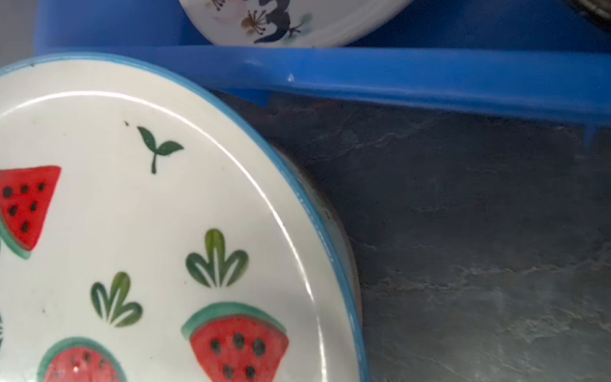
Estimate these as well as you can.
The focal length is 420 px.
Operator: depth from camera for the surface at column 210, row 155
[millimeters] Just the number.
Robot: 130
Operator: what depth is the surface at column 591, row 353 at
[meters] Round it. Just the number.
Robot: 0.18
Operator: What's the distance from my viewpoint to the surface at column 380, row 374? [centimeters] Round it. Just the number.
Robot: 22
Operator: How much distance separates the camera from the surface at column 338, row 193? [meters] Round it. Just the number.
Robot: 0.23
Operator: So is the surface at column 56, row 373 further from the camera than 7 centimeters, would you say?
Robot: yes
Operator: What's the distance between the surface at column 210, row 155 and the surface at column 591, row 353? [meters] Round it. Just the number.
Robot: 0.16
